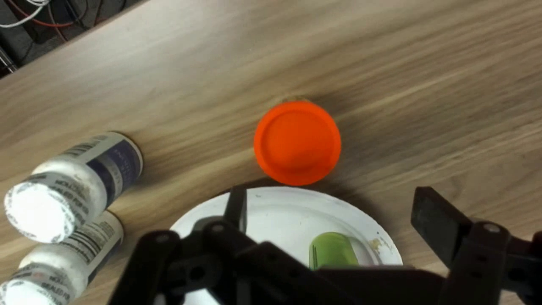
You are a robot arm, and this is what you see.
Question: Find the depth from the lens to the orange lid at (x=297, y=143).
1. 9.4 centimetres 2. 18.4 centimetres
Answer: 2

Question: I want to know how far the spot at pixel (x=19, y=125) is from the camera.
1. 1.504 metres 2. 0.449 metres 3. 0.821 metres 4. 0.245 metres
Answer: 4

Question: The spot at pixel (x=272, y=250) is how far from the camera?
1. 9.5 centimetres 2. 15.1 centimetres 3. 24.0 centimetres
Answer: 1

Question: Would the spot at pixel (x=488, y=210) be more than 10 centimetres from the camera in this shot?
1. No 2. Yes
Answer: 2

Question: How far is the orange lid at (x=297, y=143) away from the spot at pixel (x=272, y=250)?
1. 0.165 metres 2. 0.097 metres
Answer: 2

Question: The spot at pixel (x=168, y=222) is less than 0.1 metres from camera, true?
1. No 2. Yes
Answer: 1

